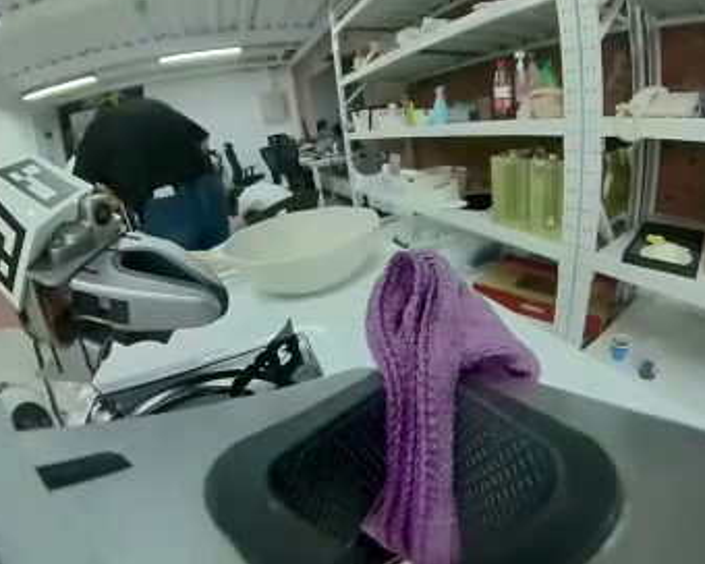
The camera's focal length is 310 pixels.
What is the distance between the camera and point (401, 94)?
2.38 meters
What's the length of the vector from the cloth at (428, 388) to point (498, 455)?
0.03 meters
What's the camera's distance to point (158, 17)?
2.89 meters
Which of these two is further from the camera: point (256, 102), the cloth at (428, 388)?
point (256, 102)
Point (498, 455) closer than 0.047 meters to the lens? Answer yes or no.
no
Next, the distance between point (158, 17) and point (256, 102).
2.67 meters
